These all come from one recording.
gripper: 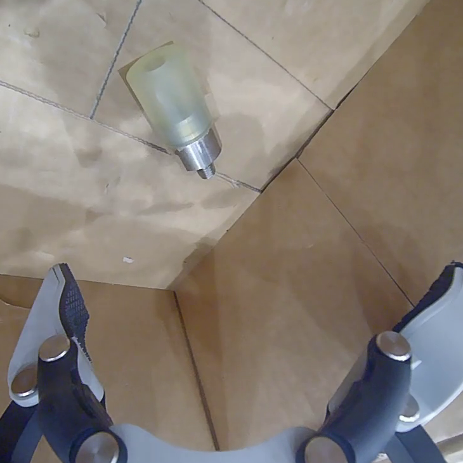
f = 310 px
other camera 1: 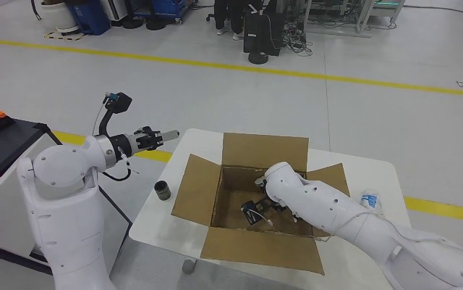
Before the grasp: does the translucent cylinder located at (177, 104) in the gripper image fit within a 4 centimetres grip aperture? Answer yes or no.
Yes
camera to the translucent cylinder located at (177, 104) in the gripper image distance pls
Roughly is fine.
Approximately 12 centimetres.
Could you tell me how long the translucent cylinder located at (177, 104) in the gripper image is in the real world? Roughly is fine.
I'd guess 6 centimetres.
